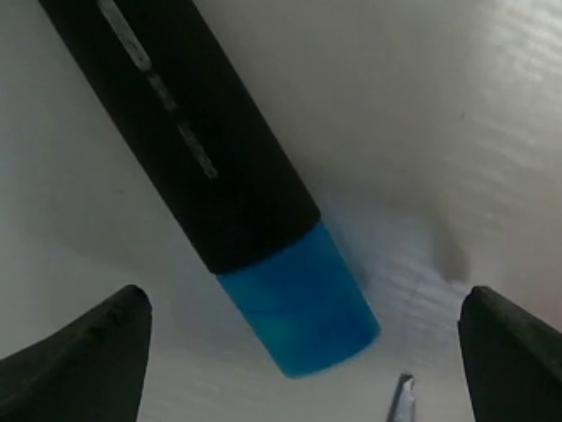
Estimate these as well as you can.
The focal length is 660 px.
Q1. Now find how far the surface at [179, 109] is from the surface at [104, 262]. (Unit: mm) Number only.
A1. 51

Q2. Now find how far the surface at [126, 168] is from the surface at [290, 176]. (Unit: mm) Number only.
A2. 38

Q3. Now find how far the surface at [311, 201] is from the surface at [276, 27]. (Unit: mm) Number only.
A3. 36

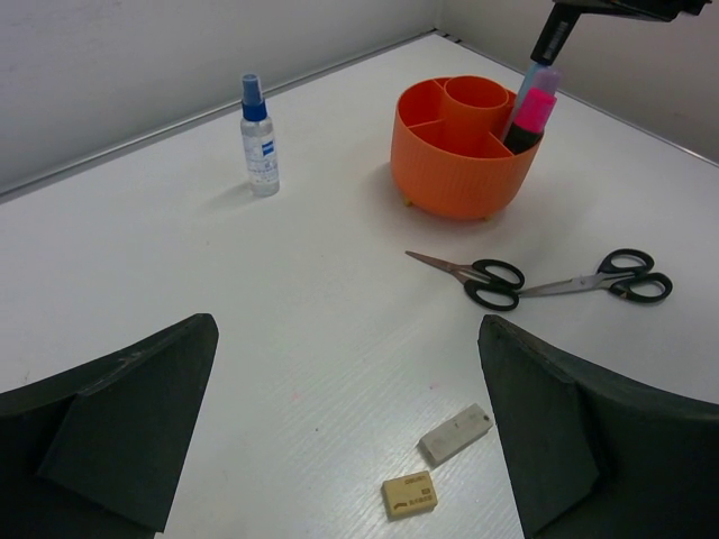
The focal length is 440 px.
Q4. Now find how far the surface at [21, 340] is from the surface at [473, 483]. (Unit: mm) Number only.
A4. 370

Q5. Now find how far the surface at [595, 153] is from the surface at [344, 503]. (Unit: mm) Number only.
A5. 525

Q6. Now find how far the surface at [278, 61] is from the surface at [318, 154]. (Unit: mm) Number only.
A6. 225

